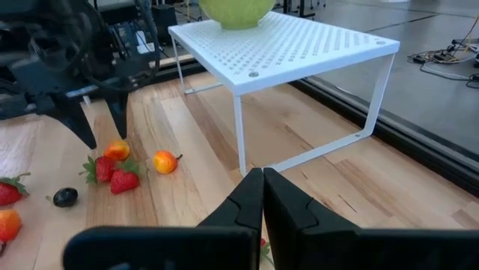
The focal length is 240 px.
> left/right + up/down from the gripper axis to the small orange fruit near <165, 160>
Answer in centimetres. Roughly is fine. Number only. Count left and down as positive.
+11, +9
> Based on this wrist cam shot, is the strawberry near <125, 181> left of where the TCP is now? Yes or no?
yes
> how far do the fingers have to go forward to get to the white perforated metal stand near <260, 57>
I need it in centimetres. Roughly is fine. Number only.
20
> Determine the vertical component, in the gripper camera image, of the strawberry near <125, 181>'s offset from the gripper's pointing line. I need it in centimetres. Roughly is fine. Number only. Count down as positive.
+10
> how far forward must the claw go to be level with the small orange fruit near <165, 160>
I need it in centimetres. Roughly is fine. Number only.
20
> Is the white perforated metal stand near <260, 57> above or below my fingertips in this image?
above
